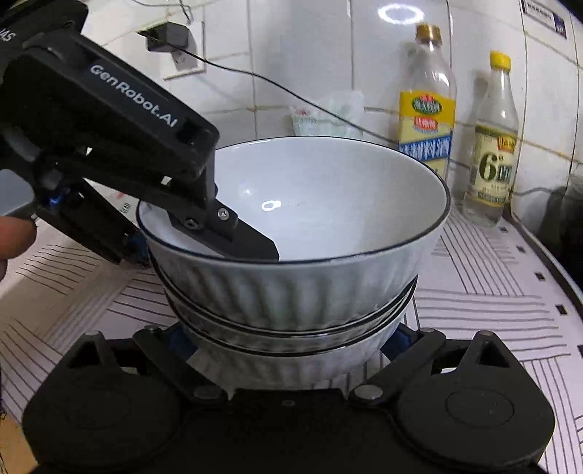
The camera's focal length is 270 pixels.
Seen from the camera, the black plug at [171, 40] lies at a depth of 27.0 centimetres.
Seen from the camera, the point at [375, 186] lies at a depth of 12.7 centimetres.
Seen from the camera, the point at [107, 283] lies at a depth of 21.5 centimetres.
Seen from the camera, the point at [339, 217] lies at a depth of 14.1 centimetres.
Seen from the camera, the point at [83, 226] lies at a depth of 11.9 centimetres.
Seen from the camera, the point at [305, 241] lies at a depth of 14.7 centimetres.
